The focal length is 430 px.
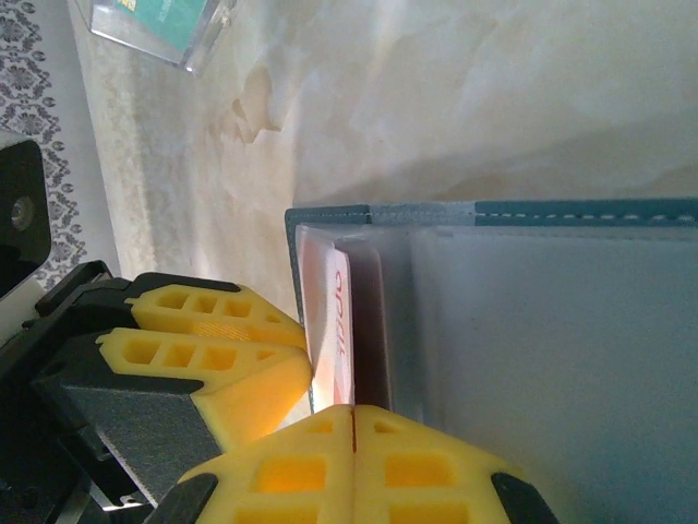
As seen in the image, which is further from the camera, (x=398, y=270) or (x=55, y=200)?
(x=55, y=200)

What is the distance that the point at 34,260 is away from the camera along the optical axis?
13.3 cm

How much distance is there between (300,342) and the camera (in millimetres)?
151

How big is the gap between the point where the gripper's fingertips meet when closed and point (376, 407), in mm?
10

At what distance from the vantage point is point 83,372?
12.0cm

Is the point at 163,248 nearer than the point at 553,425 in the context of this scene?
No

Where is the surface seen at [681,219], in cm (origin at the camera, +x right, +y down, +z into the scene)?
(5.1, -0.7, 6.5)

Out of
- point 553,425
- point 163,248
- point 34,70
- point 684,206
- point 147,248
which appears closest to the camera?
point 684,206

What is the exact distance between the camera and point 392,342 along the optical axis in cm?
11.9

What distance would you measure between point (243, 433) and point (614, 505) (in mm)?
96

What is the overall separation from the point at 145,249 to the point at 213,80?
0.274 meters

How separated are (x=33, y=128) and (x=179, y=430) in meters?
0.651

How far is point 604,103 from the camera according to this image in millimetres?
71

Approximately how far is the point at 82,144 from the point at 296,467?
2.293 feet

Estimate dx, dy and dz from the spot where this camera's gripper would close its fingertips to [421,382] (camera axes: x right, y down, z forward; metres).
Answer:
(0.019, -0.003, 0.026)

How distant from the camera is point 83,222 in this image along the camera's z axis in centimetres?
63.4

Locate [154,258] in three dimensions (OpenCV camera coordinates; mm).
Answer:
(-184, -8, 402)

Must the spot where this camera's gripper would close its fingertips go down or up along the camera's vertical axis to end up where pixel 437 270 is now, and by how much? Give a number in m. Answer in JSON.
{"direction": "up", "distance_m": 0.034}

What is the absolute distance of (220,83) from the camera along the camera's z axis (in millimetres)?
198

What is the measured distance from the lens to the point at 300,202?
160mm

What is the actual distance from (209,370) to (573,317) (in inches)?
3.89

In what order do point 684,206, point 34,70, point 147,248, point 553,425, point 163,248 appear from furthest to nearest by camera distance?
point 34,70 → point 147,248 → point 163,248 → point 553,425 → point 684,206

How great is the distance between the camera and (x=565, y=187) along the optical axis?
79mm

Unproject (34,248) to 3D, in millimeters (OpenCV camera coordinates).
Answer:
(-98, -6, 132)

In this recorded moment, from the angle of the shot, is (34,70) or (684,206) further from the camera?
(34,70)

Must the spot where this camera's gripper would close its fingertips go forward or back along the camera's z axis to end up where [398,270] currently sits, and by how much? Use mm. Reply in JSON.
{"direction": "forward", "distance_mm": 22}

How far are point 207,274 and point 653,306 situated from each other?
247 mm
